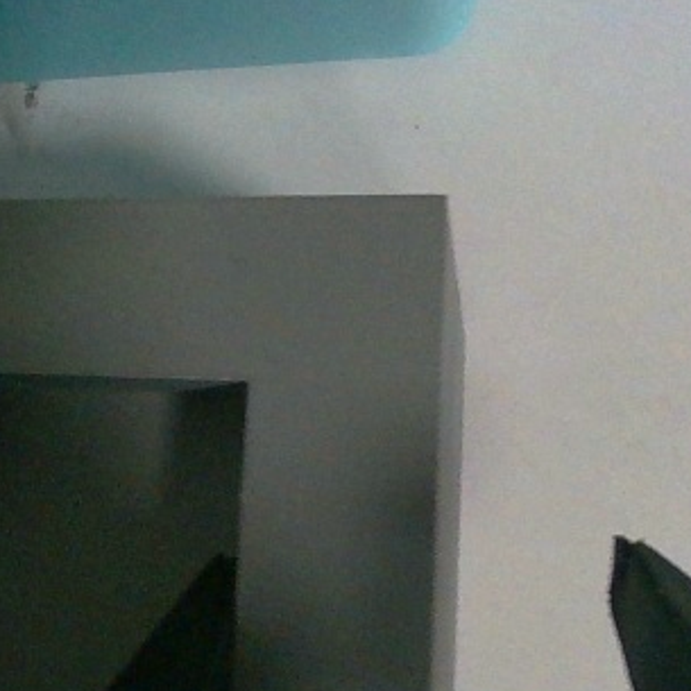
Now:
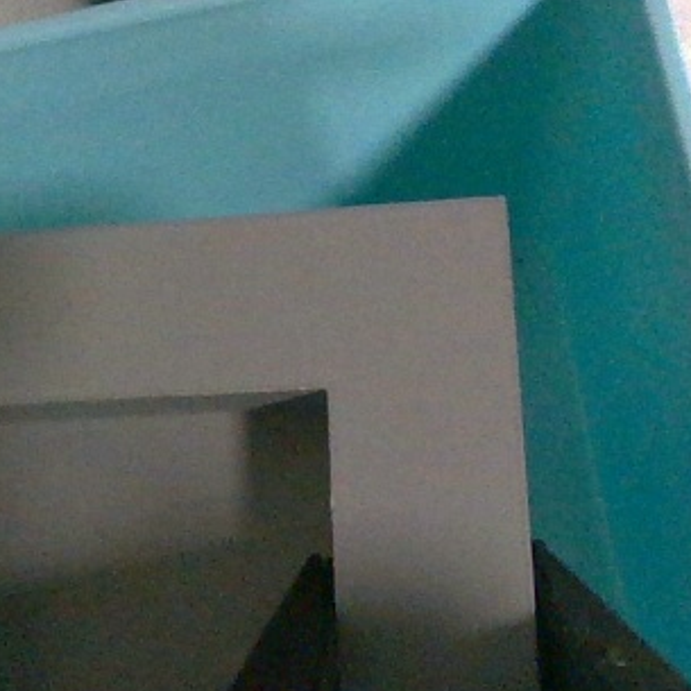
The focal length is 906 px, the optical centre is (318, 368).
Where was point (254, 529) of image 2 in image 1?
moved
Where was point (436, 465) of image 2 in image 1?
moved
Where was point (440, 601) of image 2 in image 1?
moved
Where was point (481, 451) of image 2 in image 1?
moved
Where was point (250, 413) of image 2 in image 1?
moved
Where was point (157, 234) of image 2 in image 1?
moved
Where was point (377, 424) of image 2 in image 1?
moved
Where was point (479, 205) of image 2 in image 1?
moved
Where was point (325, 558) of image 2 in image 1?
on the gripper
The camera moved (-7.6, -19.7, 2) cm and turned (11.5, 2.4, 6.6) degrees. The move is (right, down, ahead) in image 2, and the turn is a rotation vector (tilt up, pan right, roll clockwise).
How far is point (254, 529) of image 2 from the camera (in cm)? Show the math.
Same point in image 1: it moved, so can't triangulate
Estimated depth ≈ 10.0 cm
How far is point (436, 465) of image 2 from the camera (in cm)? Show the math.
Same point in image 1: it moved, so can't triangulate
Estimated depth ≈ 8.6 cm
